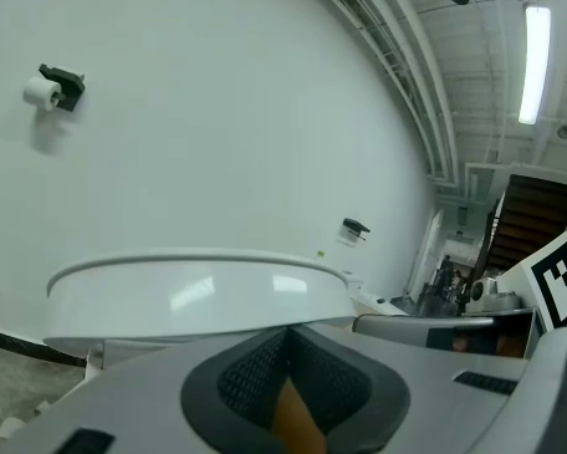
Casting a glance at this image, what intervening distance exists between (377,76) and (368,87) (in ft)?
0.82

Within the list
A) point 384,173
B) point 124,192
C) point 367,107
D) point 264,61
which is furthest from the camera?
point 384,173

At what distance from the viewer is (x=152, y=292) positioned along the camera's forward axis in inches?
3.40

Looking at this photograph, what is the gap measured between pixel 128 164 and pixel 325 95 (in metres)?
1.08

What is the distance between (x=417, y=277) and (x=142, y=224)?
412.6 cm

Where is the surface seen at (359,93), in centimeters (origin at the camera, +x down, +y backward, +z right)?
(-100.5, -119.4, 57.2)

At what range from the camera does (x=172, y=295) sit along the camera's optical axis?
0.09 metres

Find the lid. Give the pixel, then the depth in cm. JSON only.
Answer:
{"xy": [194, 289], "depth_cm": 9.3}

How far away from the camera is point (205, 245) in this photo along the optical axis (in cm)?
76.3

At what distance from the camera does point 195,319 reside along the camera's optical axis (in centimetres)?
8.6

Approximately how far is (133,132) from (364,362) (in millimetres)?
810

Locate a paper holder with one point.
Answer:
[52, 90]

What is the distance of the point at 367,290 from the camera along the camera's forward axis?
1.88m

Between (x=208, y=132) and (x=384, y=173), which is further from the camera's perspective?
(x=384, y=173)

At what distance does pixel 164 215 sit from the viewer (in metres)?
0.64

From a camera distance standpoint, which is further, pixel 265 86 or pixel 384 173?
pixel 384 173

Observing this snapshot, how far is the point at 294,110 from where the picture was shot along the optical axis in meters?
0.89

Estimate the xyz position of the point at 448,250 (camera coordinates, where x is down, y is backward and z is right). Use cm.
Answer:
(49.6, -327.8, 354.4)

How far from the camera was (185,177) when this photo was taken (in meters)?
0.66
